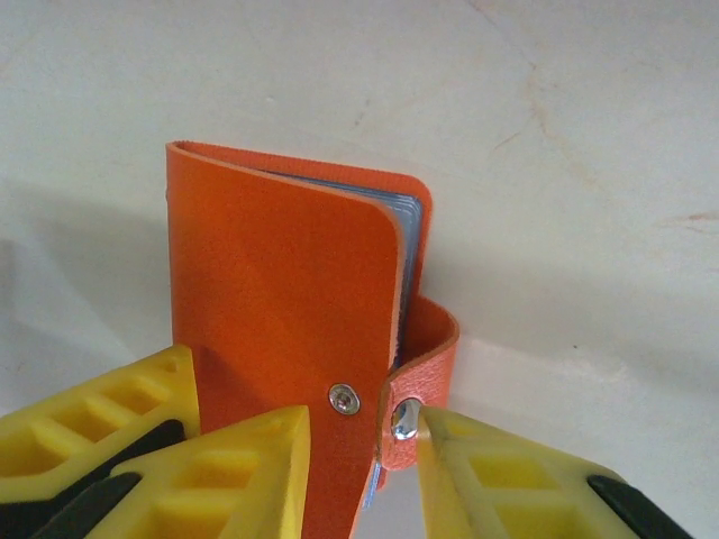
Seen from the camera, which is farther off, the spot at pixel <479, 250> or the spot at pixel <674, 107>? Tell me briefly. The spot at pixel <479, 250> is more distant.
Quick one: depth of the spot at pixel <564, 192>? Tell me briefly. 97 millimetres, roughly.
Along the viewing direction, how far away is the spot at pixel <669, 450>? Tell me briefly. It's roughly 108 millimetres from the lens.
